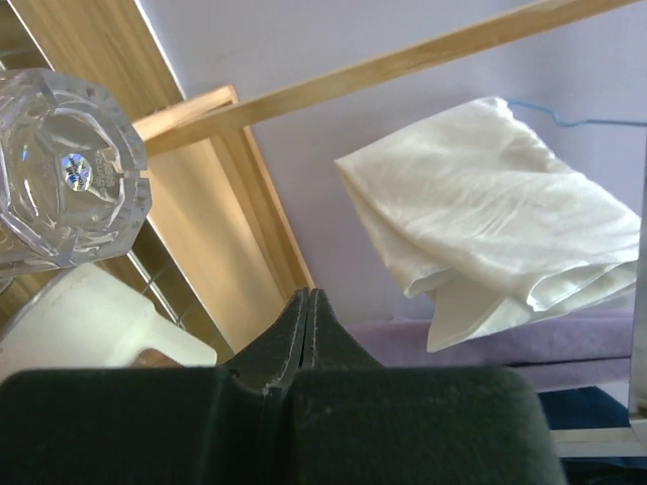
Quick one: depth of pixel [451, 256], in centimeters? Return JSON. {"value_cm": 27.3}
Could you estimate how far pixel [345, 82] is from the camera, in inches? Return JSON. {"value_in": 11.5}
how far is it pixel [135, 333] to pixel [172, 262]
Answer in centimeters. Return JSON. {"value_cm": 11.9}
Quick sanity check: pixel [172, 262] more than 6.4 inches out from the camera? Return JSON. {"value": true}
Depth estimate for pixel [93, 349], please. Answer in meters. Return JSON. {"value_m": 0.168}
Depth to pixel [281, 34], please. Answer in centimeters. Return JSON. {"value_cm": 41.5}
